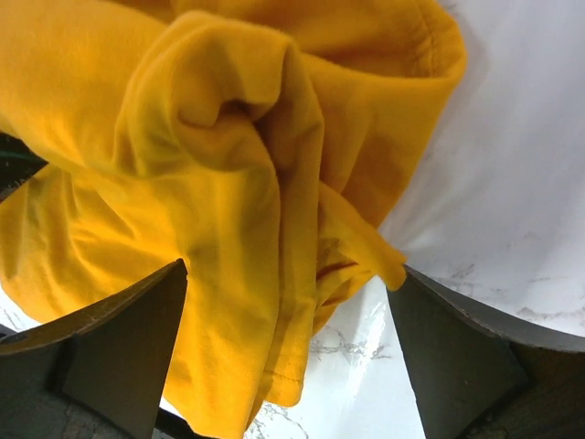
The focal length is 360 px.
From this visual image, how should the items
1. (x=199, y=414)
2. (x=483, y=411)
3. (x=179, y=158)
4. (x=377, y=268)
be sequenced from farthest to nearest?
(x=199, y=414)
(x=377, y=268)
(x=179, y=158)
(x=483, y=411)

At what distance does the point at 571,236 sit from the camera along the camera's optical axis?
120 millimetres

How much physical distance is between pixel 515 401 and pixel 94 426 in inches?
3.50

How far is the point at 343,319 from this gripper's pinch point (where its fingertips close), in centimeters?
4.8

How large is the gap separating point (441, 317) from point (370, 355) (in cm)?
9.2

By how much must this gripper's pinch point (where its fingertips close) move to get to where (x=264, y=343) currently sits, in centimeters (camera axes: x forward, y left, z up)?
(-1.3, 0.8, -2.6)

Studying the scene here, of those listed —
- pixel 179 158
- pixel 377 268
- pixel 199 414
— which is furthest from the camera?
pixel 199 414

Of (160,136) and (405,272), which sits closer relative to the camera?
(160,136)

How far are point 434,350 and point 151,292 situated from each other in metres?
0.09

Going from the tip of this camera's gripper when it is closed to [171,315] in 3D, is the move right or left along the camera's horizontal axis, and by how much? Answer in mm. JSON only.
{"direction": "left", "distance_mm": 42}

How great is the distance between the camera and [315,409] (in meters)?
0.22

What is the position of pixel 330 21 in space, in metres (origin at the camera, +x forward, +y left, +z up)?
(0.112, -0.013, 0.063)

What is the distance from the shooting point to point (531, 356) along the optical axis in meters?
0.06

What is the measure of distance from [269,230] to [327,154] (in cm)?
3.1

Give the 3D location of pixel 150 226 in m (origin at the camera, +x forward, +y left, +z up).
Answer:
(0.144, 0.057, -0.002)

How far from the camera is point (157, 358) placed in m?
0.12

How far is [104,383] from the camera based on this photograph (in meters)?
0.08

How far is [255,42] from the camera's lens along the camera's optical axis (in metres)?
0.09

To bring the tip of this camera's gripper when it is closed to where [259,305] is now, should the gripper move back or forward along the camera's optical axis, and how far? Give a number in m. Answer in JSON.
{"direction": "back", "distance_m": 0.020}

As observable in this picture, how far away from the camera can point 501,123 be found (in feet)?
0.37

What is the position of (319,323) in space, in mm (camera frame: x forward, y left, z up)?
(158, -13, -45)

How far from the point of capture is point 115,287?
166 mm

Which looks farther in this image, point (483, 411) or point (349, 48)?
point (349, 48)

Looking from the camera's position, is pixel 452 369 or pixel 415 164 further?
pixel 415 164

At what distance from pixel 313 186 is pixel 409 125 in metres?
0.04

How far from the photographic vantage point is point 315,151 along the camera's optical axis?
108 mm

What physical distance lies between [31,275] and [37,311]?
0.072ft
